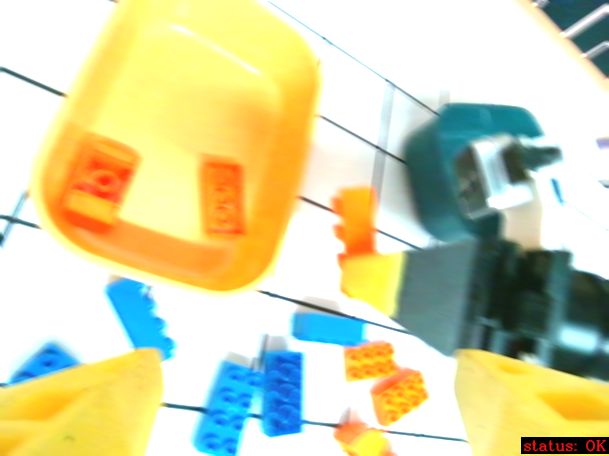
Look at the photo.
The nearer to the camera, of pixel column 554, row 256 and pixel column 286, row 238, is pixel column 554, row 256.
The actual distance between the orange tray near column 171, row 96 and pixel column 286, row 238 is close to 162 mm.
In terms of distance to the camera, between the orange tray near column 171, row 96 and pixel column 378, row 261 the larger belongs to the orange tray near column 171, row 96.
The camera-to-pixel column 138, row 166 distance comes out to 295 mm.
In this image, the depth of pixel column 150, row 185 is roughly 298 mm.
